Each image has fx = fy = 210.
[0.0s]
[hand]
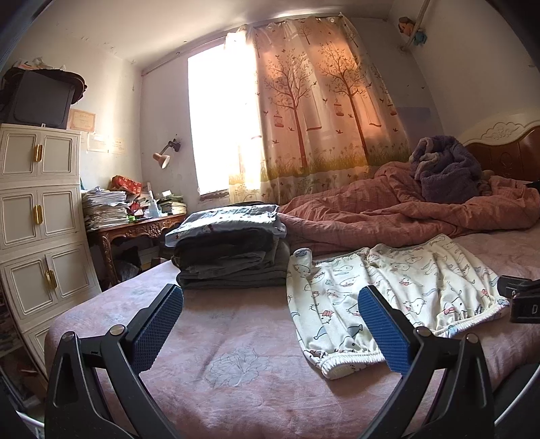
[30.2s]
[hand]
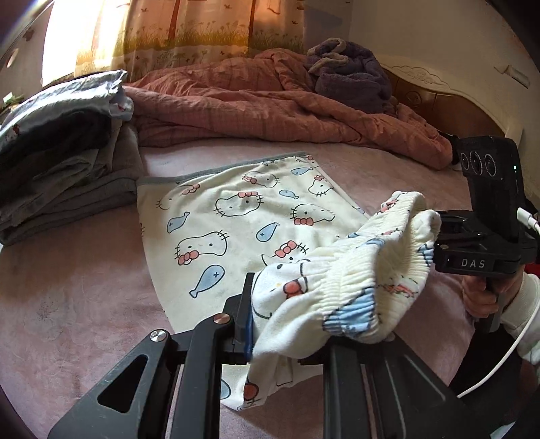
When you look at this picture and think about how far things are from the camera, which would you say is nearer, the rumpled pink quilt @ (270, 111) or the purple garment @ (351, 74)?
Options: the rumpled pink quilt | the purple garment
the rumpled pink quilt
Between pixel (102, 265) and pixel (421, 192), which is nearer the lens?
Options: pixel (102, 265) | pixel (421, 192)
pixel (102, 265)
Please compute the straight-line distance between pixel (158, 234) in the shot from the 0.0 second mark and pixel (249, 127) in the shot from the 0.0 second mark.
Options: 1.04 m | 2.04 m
1.04 m
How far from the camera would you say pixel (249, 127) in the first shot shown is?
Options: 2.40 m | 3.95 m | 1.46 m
1.46 m
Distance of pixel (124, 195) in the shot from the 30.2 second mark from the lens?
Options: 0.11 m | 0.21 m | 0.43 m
0.21 m
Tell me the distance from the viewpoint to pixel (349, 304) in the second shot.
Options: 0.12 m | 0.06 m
0.06 m
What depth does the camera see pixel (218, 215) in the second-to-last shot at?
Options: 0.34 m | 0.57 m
0.57 m
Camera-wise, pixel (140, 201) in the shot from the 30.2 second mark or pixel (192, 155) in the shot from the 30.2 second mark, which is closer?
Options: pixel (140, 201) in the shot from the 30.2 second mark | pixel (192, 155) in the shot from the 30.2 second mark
pixel (140, 201) in the shot from the 30.2 second mark
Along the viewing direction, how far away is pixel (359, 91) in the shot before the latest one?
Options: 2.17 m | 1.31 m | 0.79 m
1.31 m
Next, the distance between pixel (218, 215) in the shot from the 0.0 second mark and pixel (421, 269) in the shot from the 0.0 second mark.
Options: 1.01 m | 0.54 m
0.54 m
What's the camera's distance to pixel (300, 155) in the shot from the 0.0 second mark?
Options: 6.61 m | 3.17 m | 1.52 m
1.52 m
